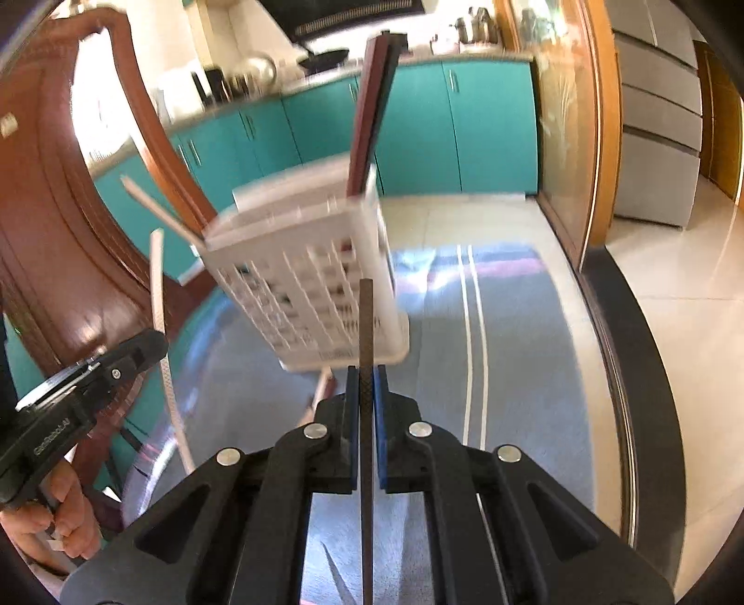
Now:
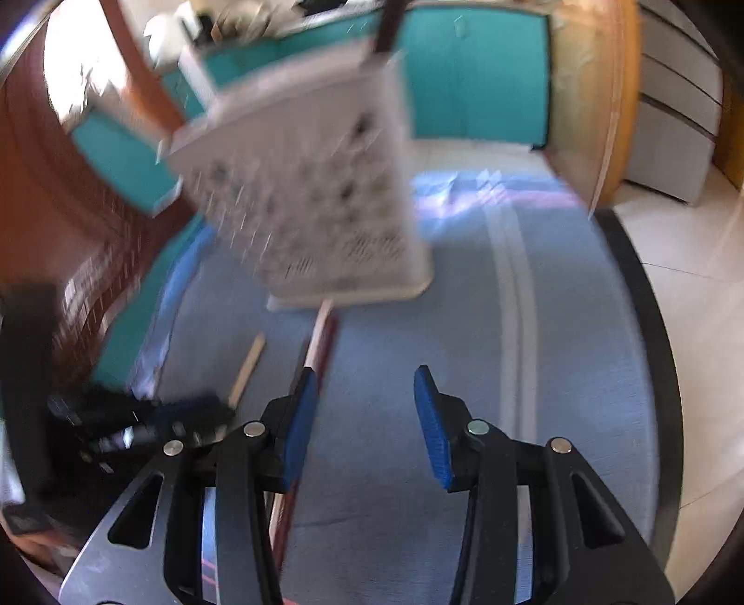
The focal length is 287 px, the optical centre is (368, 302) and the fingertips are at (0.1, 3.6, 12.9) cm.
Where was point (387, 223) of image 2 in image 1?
[371, 311]
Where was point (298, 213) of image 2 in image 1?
[302, 304]
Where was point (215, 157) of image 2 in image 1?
[237, 261]
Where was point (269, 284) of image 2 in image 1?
[280, 352]
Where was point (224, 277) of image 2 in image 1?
[243, 343]
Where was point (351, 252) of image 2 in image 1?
[344, 331]
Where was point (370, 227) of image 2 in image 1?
[358, 314]
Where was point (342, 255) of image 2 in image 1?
[337, 334]
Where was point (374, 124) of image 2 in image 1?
[355, 245]
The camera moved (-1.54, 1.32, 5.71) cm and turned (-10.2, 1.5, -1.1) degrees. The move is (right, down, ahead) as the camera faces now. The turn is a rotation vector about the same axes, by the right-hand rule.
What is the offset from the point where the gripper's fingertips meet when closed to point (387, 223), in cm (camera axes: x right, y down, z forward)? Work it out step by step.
In image 1: (371, 311)
Lens distortion: small
Corrected for the turn = (371, 311) rotated by (10.2, -1.5, 1.1) degrees = (364, 260)
Disparity in y = 260 - 223 = 37 px
Pixels from centre = 260 - 302 = -42 px
Depth = (focal length * move down - pixels from centre * move ahead) / disparity = (287 * 1.32 - (-42) * 5.71) / 37 = (378.84 - (-239.82)) / 37 = 618.66 / 37 = 16.7 cm
Right of the camera = (x - centre x) * depth / focal length = (387 - 368) * 16.7 / 287 = 1.1 cm
Down from the camera = (y - centre y) * depth / focal length = (223 - 302) * 16.7 / 287 = -4.6 cm
From the fingertips = (right, down, depth) - fingertips = (1.1, -4.6, 16.7) - (0.1, 3.6, 12.9) = (1.0, -8.2, 3.8) cm
Between the fingers? no
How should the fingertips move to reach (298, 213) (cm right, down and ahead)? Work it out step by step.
In image 1: (302, 304)
Lens distortion: too large to triangulate
Estimated depth ≈ 16.0 cm
Right of the camera ≈ -4.1 cm
Down from the camera ≈ -5.2 cm
From the fingertips = (right, down, depth) - fingertips = (-4.1, -5.2, 16.0) - (0.1, 3.6, 12.9) = (-4.2, -8.8, 3.1) cm
Between the fingers? no
